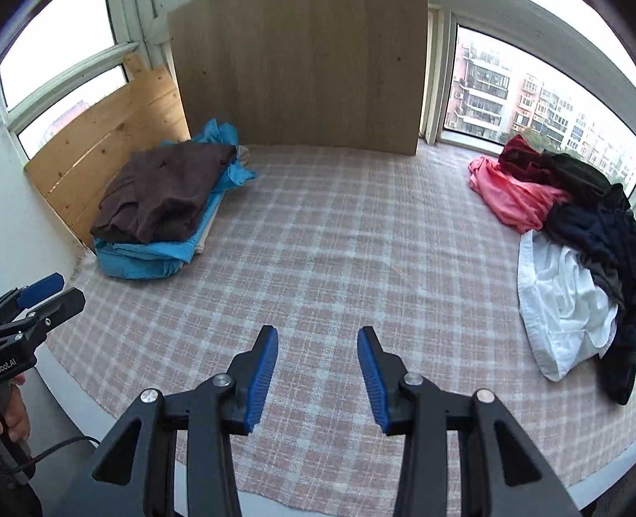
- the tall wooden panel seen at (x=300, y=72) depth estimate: 0.344 m
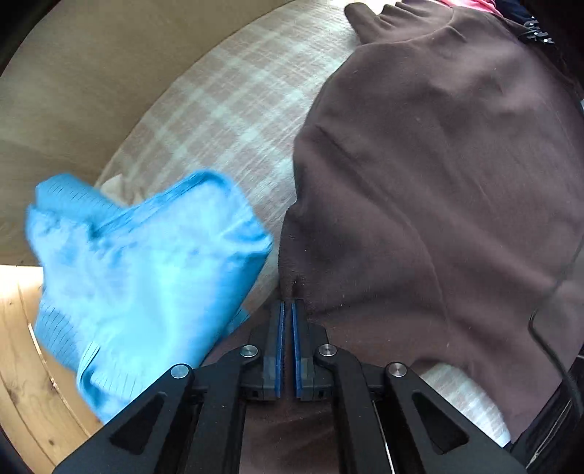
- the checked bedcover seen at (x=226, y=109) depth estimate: 0.127 m
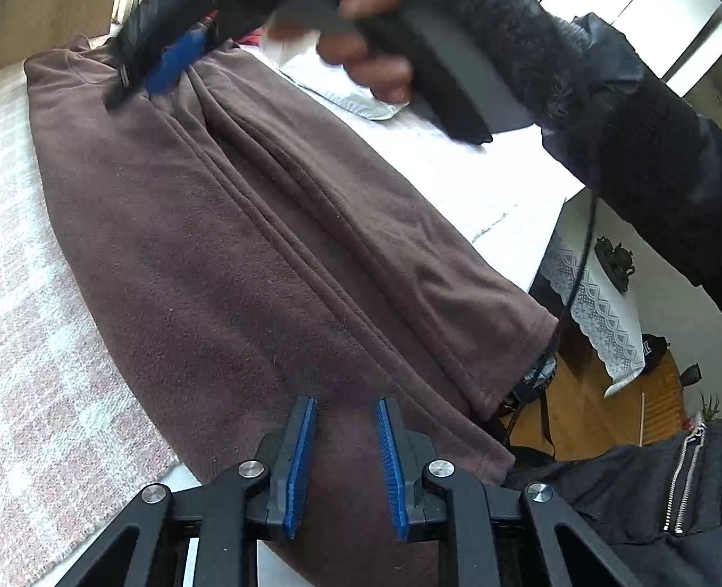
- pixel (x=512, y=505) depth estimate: 0.059 m
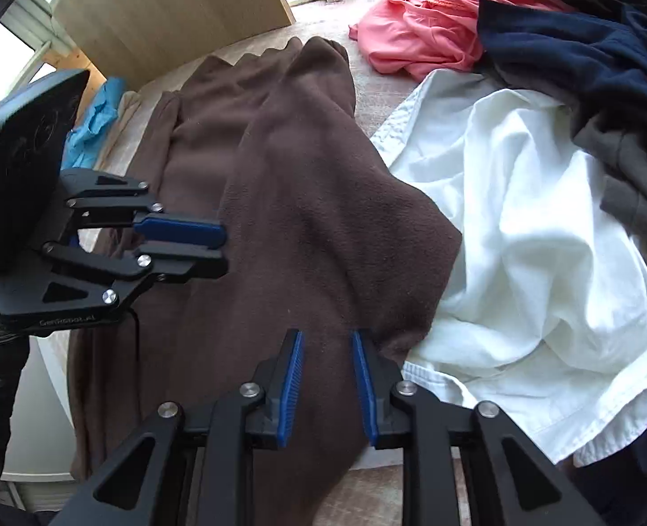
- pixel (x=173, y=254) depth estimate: 0.117 m
